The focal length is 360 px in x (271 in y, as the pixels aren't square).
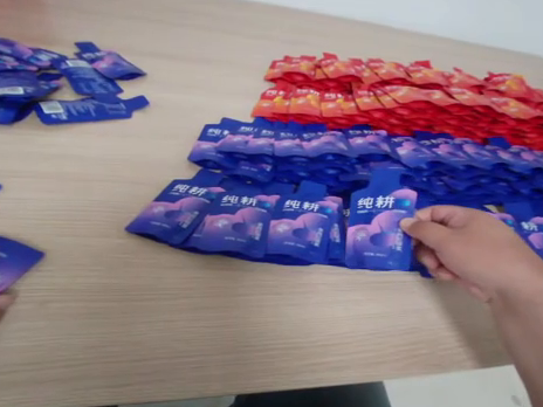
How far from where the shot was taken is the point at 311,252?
353mm

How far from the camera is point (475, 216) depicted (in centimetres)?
31.5

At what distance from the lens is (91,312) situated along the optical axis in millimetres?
302

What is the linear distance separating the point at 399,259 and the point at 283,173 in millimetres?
198

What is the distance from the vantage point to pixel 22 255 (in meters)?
0.32

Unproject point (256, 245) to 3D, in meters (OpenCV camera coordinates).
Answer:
(-0.015, 0.054, 0.351)

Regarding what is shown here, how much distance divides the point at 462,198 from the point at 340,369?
0.33 metres

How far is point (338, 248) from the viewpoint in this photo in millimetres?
376

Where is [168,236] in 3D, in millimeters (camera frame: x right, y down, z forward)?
(-100, 44, 354)

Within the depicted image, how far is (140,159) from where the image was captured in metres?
0.44

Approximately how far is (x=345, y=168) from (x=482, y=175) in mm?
190

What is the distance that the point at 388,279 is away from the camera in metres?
0.40

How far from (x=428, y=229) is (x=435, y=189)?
0.19m

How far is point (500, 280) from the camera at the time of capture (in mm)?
275

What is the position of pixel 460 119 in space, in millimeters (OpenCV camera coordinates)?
(289, -171, 561)

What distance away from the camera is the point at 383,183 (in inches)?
15.11

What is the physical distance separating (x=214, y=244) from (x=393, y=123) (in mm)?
381

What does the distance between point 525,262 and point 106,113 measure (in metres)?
0.51
